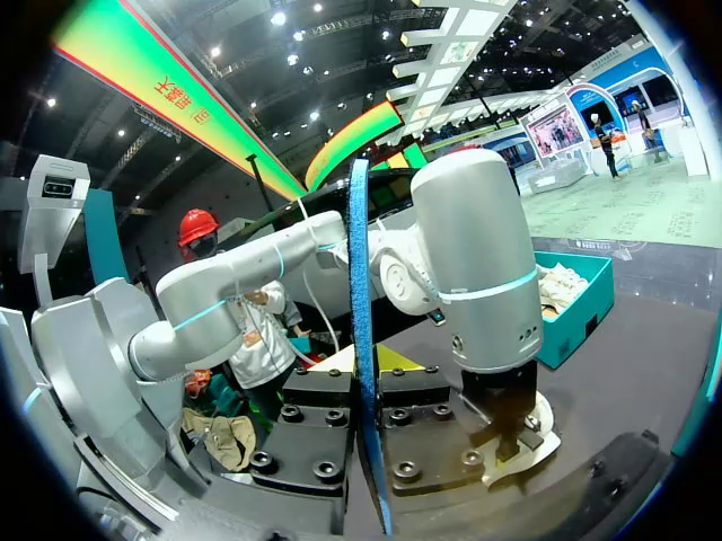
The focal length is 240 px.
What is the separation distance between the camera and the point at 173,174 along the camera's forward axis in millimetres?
4770

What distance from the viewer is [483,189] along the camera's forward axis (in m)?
0.157

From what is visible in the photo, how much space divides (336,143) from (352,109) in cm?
118.1

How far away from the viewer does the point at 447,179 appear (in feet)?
0.544

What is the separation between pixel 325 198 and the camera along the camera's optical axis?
2745mm

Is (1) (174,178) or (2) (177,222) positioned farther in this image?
(2) (177,222)

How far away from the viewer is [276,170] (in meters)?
6.278

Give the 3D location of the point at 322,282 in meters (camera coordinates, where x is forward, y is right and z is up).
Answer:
(2.653, -0.497, -0.258)

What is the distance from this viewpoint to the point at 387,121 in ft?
19.243

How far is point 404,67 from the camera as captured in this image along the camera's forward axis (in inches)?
186.33

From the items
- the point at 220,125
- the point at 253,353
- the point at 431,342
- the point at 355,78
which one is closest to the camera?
the point at 431,342

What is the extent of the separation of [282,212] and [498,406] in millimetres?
2866

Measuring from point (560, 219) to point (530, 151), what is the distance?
4.216 meters

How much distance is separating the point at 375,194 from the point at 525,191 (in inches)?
218.78

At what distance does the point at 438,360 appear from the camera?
684mm

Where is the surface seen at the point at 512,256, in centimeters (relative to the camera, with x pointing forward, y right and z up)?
(15.6, 11.0, 0.2)

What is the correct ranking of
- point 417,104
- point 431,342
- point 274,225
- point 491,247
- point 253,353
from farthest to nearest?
1. point 417,104
2. point 274,225
3. point 253,353
4. point 431,342
5. point 491,247

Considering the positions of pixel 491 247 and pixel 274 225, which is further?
pixel 274 225

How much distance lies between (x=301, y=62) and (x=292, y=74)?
1.263 ft

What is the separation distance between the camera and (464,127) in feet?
21.358

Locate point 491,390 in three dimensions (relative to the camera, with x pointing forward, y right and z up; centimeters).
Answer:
(18.8, 12.4, -13.1)

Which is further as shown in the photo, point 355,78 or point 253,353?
point 355,78

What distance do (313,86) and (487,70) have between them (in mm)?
5426
